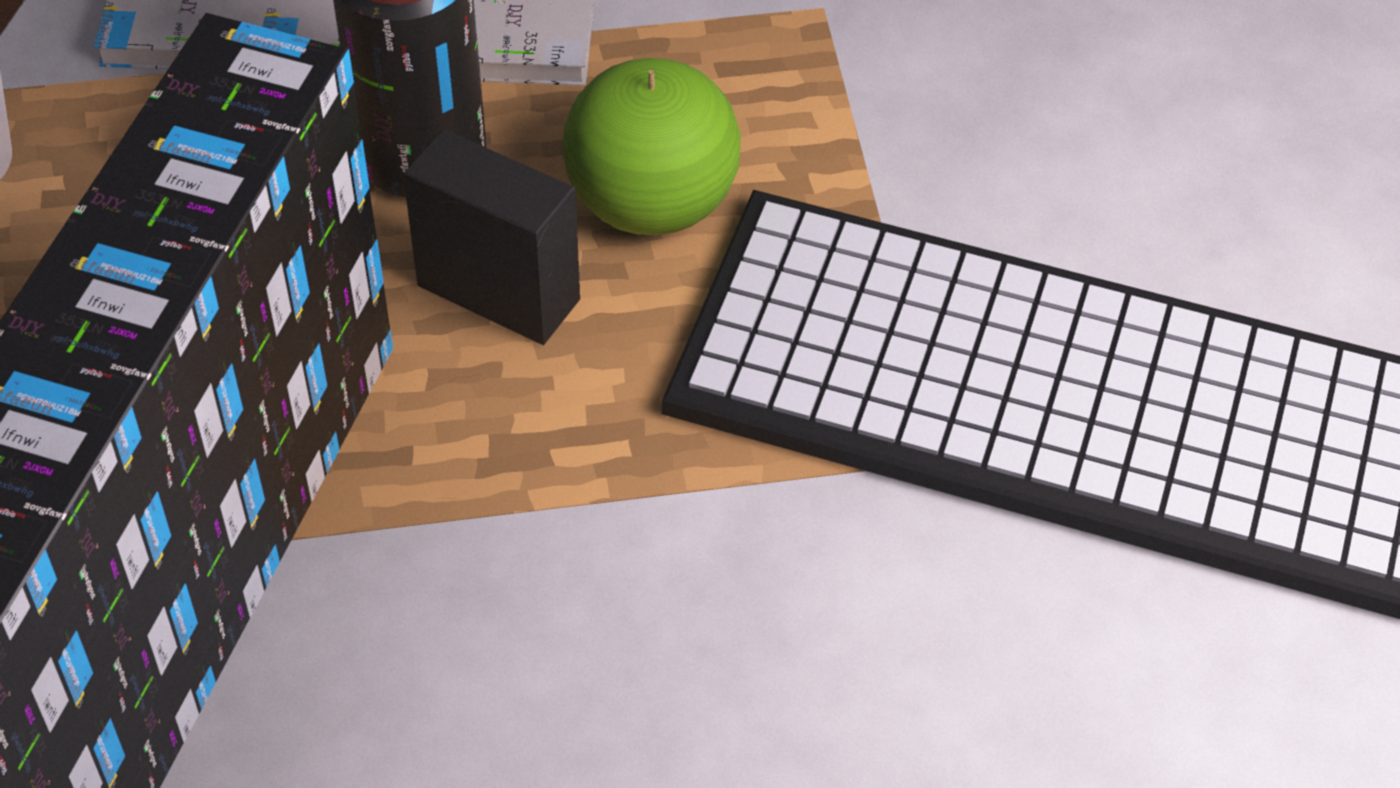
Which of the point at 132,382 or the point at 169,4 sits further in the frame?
the point at 169,4

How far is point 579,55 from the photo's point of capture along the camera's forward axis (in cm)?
113.1

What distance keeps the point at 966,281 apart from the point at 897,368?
5.9 cm

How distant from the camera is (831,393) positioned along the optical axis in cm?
100.5

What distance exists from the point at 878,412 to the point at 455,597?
19.7 cm

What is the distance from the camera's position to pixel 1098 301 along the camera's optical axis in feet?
3.405

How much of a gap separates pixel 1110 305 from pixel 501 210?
27.4 centimetres

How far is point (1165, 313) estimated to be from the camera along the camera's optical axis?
3.406 feet

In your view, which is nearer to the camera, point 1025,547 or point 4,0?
point 1025,547

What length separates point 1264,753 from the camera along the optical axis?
3.027ft

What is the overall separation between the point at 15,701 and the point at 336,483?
0.252m

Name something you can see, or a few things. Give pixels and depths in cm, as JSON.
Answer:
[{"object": "box", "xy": [493, 235], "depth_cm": 99.6}]

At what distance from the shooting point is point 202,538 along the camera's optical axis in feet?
2.883

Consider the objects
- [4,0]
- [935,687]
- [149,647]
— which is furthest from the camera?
[4,0]

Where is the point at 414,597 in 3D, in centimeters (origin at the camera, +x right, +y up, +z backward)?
(-11.8, -8.4, -96.1)

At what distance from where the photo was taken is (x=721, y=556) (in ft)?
3.199

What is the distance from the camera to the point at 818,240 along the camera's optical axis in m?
1.057

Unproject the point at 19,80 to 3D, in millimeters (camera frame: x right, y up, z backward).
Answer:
(-332, 153, -1136)
